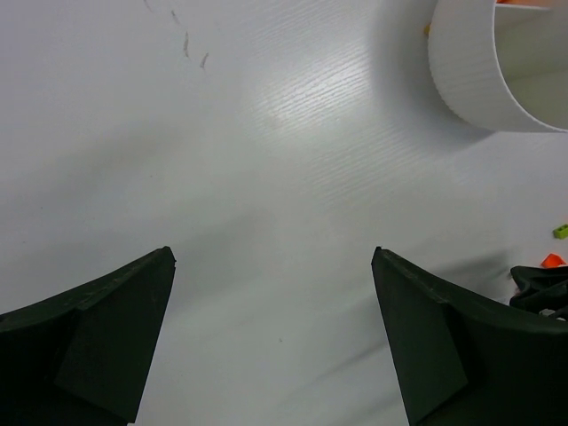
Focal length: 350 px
Would you say the dish at (470, 71) or the point at (345, 97) is farther from the camera?
(A) the point at (345, 97)
(B) the dish at (470, 71)
-> (A) the point at (345, 97)
Calculate the distance from the point at (168, 279) to the dish at (470, 71).
(A) 0.236 m
(B) 0.029 m
(C) 0.117 m
(D) 0.058 m
-> (A) 0.236 m
Who's closer to the camera, the point at (82, 320) or the point at (188, 411)?
(A) the point at (82, 320)
(B) the point at (188, 411)
-> (A) the point at (82, 320)
distance from camera to the point at (106, 397)?
(A) 0.921 m
(B) 0.203 m
(C) 0.433 m
(D) 0.096 m
-> (D) 0.096 m
In terms of distance to the camera, which is greater: the point at (168, 279) or the point at (53, 78)?
(A) the point at (53, 78)
(B) the point at (168, 279)
-> (A) the point at (53, 78)
Give me the range from the camera to the point at (310, 277).
(A) 0.329 m
(B) 0.557 m
-> (A) 0.329 m
How much is the distance from the point at (188, 411) to the point at (345, 97)?
(A) 0.332 m
(B) 0.230 m
-> (A) 0.332 m
